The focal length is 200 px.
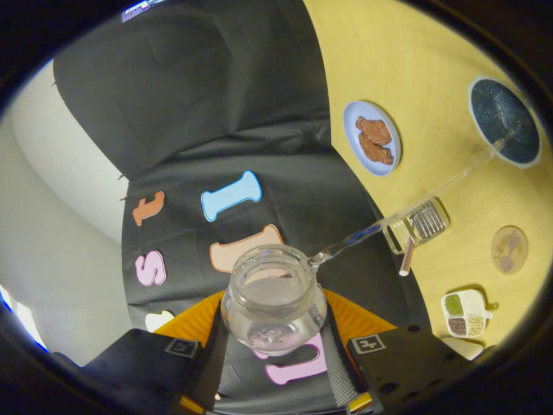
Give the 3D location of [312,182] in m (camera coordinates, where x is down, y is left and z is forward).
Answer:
(-0.119, -0.147, 0.803)

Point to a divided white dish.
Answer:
[465,314]

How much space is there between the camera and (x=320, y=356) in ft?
1.488

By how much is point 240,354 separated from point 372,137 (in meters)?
0.890

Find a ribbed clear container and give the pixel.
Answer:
(419, 224)

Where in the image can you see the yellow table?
(416, 56)

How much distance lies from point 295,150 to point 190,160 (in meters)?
0.687

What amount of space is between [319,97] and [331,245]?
0.925 metres

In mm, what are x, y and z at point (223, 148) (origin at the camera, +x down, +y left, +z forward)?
(-406, 317, 1112)

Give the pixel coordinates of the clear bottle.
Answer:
[273,301]

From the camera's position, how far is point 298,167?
2.835ft

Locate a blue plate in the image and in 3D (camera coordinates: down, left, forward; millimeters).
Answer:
(371,138), at (-198, -233, 424)

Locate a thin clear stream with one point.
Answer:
(428,198)

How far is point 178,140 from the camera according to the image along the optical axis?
1.170 metres

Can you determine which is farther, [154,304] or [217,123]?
[217,123]

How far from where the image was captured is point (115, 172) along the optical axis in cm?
141.1

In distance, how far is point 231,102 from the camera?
983 millimetres

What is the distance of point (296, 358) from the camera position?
0.468 meters

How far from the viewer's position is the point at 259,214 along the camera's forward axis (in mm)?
798

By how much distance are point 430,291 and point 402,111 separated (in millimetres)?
487

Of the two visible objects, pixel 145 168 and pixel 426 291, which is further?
pixel 145 168

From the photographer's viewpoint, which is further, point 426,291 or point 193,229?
point 193,229

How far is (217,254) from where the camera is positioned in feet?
2.478
